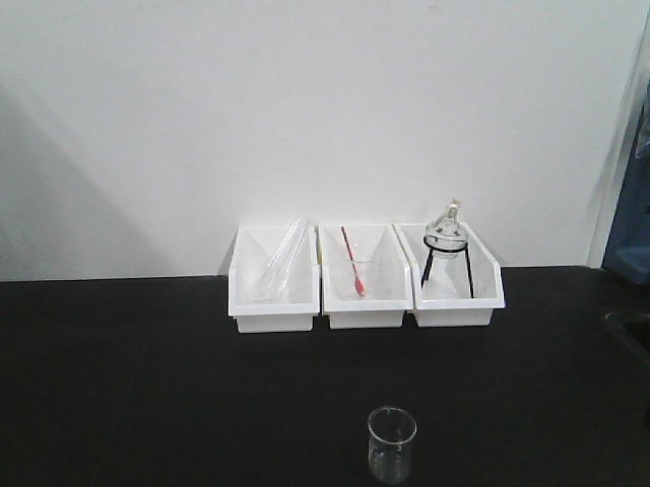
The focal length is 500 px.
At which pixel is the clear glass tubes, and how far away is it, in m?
(278, 257), 1.030 m
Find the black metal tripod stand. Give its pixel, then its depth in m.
(427, 270), 1.053 m
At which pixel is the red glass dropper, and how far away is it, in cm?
(359, 283), 98.5 cm
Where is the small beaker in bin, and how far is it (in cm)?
(361, 273), 99.4 cm
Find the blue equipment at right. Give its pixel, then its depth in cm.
(627, 259), 104.5 cm
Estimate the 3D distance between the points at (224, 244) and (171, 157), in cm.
20.3
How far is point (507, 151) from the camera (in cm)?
100.4
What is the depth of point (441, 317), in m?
0.885
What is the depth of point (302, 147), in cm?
97.1
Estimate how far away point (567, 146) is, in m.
1.004
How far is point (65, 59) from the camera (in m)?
0.880
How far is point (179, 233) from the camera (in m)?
1.019
